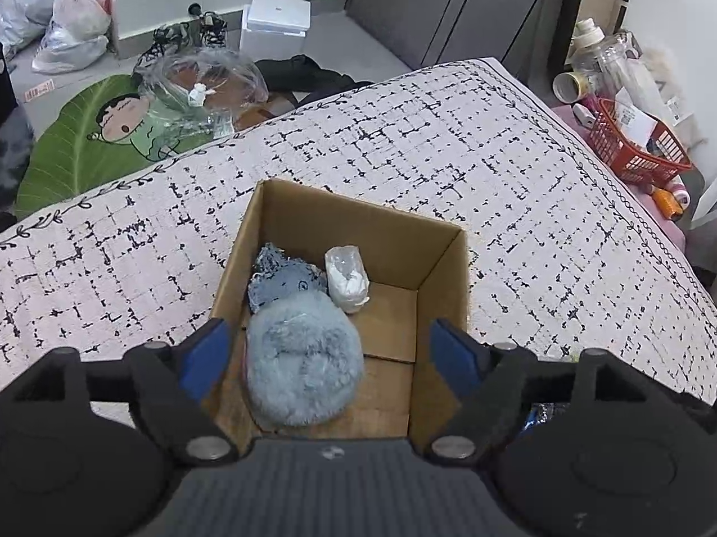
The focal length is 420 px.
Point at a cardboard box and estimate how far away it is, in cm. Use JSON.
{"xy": [415, 257], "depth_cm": 31.1}
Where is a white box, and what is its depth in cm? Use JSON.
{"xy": [274, 24], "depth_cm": 109.9}
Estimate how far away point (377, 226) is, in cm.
29.3
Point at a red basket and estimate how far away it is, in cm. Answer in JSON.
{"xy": [631, 163], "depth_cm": 51.6}
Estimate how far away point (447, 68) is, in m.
0.56
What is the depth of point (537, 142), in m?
0.50
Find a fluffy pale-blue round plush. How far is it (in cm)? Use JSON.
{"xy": [302, 356], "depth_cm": 24.0}
